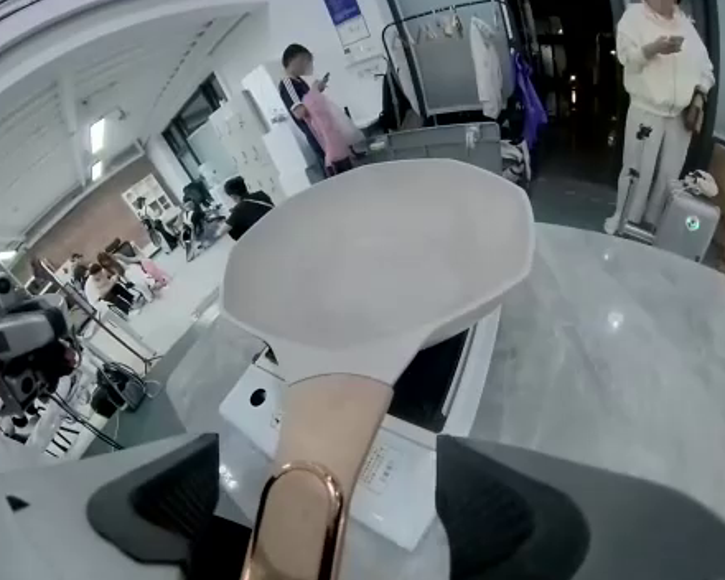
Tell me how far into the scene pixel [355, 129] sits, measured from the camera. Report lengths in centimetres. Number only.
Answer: 189.6
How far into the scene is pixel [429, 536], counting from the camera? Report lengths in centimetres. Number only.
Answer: 17.3
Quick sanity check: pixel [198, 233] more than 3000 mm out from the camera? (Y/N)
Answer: Y.
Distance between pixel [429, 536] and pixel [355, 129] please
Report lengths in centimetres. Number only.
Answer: 231.4
